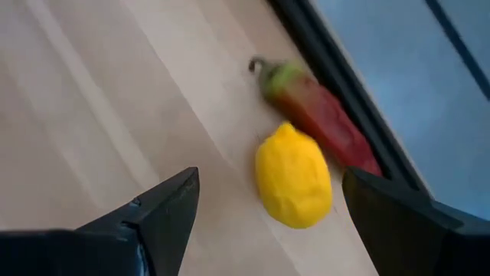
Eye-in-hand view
(1) Is the green stem located at [282, 77] located on the left relative to the gripper in this image?
(1) No
(2) Yes
Solution: 1
(2) Is the loose yellow lemon located at [292, 178] located on the left relative to the gripper in this image?
(1) No
(2) Yes
Solution: 1
(3) i need the depth for the loose yellow lemon located at [292, 178]
(1) 0.07 m
(2) 0.23 m
(3) 0.15 m
(4) 0.10 m
Solution: 3
(4) What's the along-axis gap between the gripper tips and the green stem located at [282, 77]?
(1) 0.30 m
(2) 0.19 m
(3) 0.08 m
(4) 0.12 m
Solution: 3
(5) As viewed from the wrist camera, by how much is the green stem located at [282, 77] above or below the gripper's line?
(1) 0.03 m up
(2) 0.03 m down
Solution: 1
